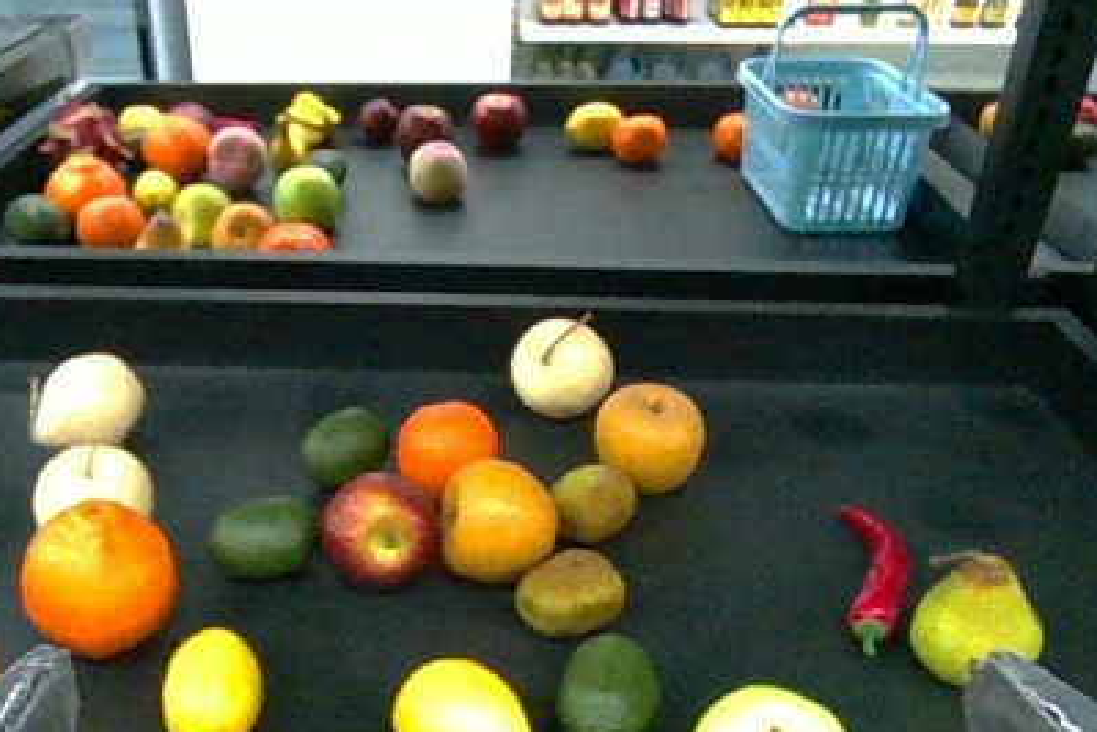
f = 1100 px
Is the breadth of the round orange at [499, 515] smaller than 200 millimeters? yes
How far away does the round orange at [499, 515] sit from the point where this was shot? 736 millimeters
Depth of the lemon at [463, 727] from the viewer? 597 millimeters
